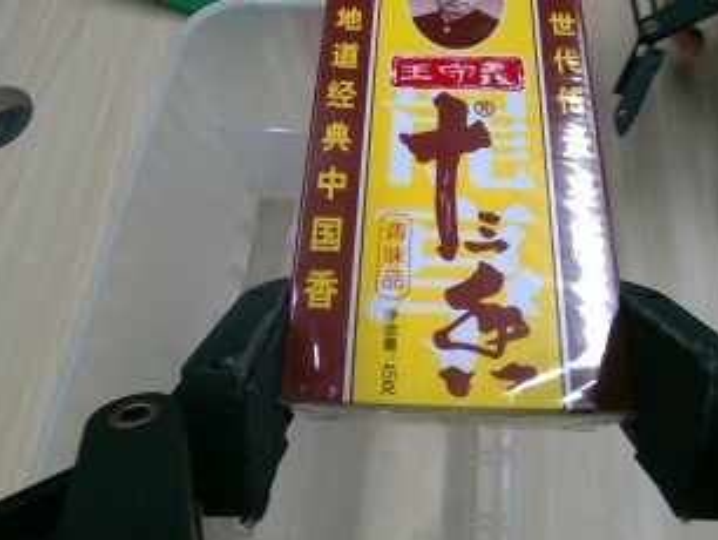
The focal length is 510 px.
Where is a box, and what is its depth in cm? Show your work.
Location: (454, 315)
Endpoints: (301, 211), (606, 211)
Span in the image = 606 − 301 = 305 px
Real span ≈ 5.6 cm
Depth = focal length × real span / span in the image = 510 × 5.6 / 305 = 9.4 cm
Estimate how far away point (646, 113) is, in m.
0.291
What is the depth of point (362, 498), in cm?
22.5
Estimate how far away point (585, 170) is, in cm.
9.6
